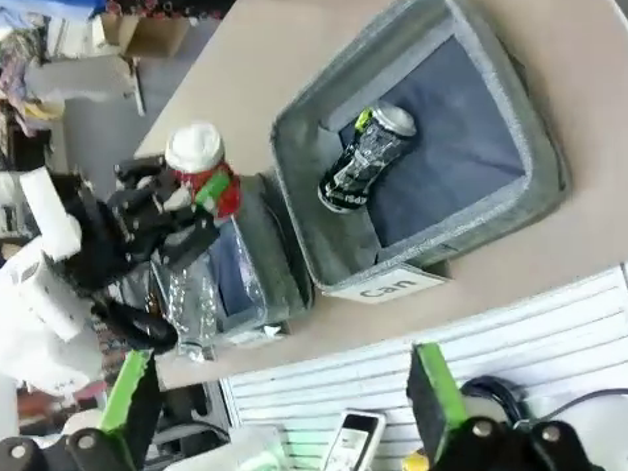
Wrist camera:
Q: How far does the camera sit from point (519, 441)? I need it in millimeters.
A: About 98 mm.
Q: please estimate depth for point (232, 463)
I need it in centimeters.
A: I'd estimate 97.1 cm.
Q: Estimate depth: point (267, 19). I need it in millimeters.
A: It's roughly 687 mm from the lens.
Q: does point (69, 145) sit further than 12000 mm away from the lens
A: no
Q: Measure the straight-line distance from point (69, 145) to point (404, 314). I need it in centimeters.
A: Roughly 551.7 cm.
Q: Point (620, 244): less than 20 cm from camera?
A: no
